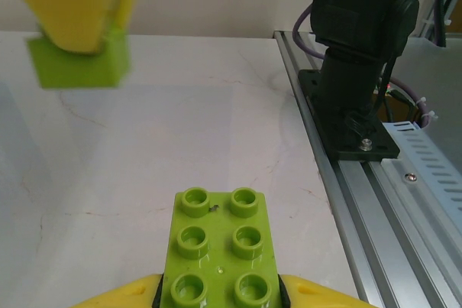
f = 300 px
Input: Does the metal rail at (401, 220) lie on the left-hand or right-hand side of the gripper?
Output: Right.
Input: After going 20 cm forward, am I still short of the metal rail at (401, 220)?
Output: No.
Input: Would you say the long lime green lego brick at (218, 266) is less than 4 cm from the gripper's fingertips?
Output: Yes.
